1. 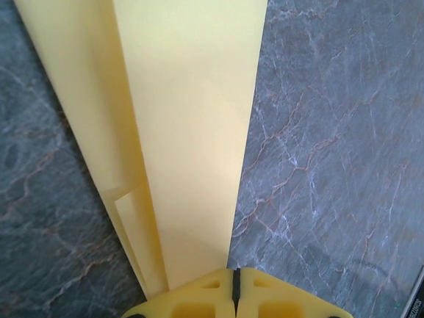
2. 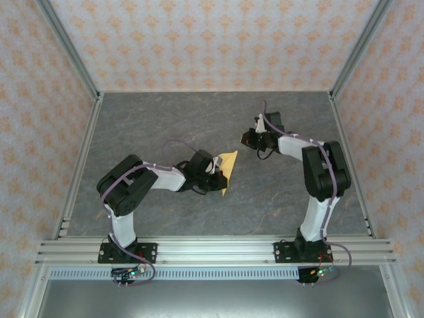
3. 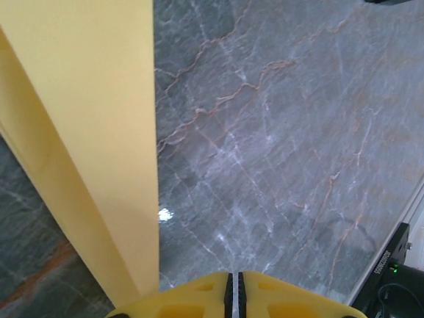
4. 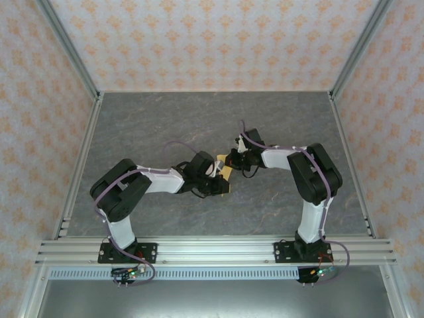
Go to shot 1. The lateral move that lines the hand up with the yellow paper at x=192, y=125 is 11 millimeters left.
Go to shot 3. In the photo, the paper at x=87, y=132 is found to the left of the gripper.
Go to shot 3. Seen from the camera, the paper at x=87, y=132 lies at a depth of 71 millimeters.
